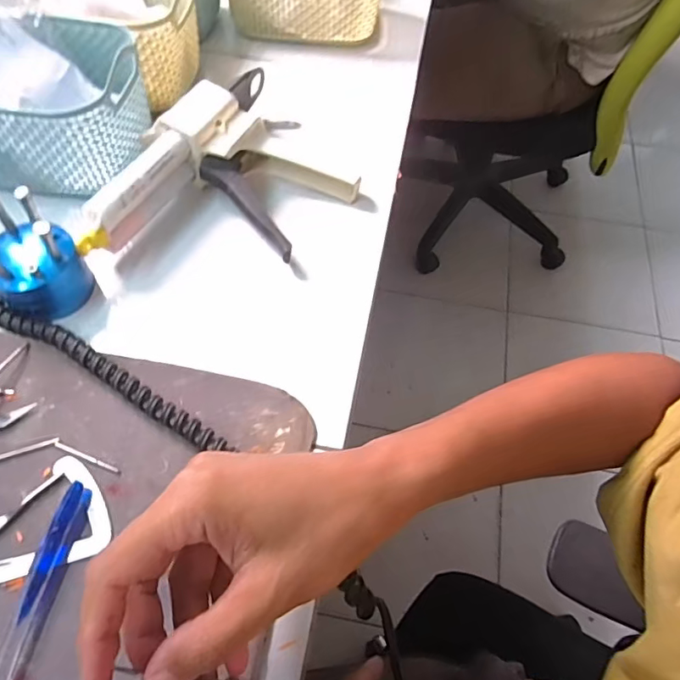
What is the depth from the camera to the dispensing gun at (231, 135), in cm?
38.7
